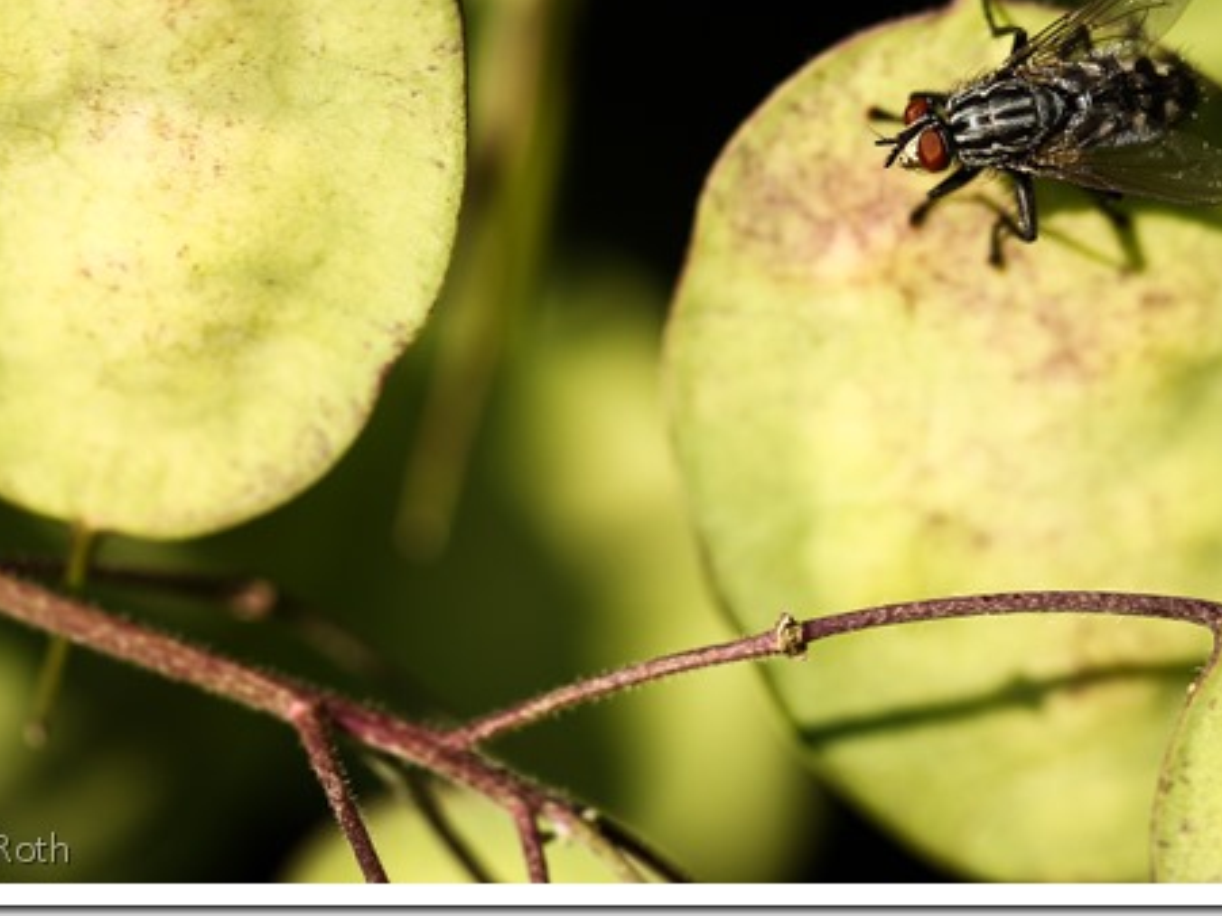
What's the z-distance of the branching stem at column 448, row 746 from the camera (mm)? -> About 110 millimetres
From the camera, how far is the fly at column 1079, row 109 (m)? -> About 0.119 metres
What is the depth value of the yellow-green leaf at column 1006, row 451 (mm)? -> About 114 millimetres
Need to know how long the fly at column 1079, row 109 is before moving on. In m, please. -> About 0.012 metres
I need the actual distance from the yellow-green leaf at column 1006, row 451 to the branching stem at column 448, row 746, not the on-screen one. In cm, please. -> About 2.2 centimetres
